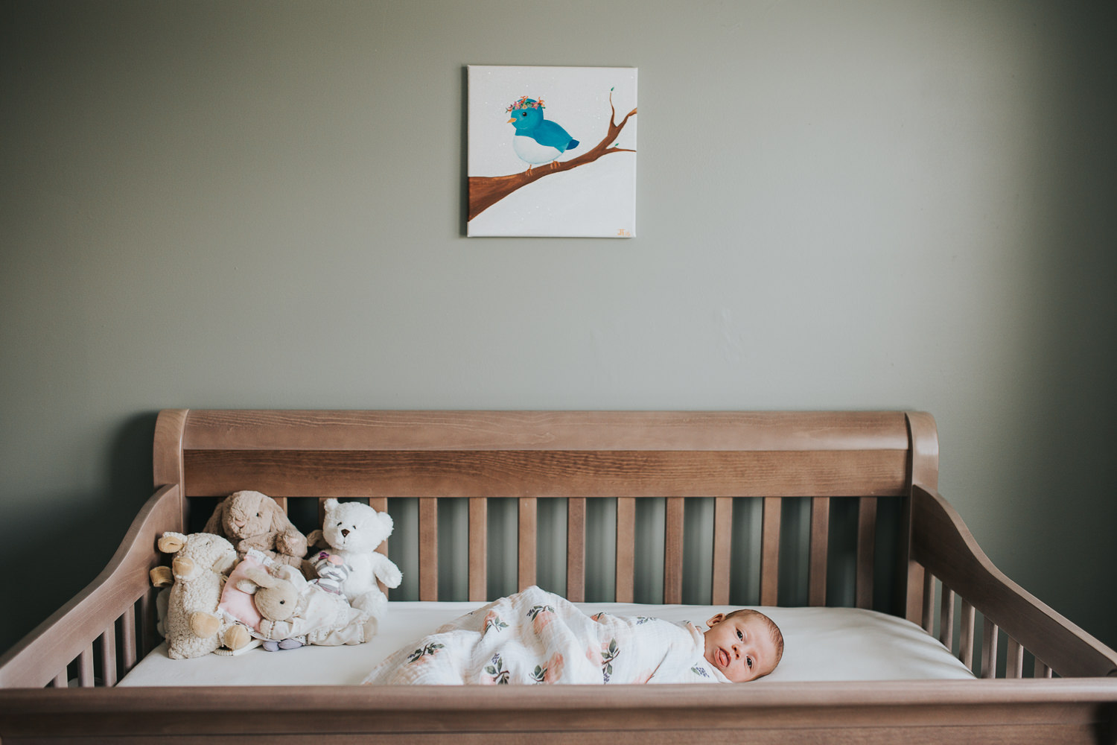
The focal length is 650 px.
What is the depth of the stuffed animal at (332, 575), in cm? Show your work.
Edges: (320, 551), (346, 599)
Real size: about 11.5 cm
Size in pixels = sqrt((346 - 320)^2 + (599 - 551)^2) = 55 px
Depth = focal length * real size / size in pixels = 650 * 11.5 / 55 = 135.9 cm
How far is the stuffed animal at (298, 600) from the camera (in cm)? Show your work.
Edges: (241, 563), (368, 641)
Real size: about 29.7 cm
Size in pixels = sqrt((368 - 241)^2 + (641 - 563)^2) = 149 px
Depth = focal length * real size / size in pixels = 650 * 29.7 / 149 = 129.6 cm
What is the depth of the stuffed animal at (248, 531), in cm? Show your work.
Edges: (216, 506), (300, 563)
Real size: about 21.6 cm
Size in pixels = sqrt((300 - 216)^2 + (563 - 506)^2) = 102 px
Depth = focal length * real size / size in pixels = 650 * 21.6 / 102 = 137.6 cm
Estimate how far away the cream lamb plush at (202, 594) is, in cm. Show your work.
Edges: (201, 532), (201, 655)
Real size: about 24.0 cm
Size in pixels = 655 - 532 = 123 px
Depth = focal length * real size / size in pixels = 650 * 24.0 / 123 = 126.8 cm
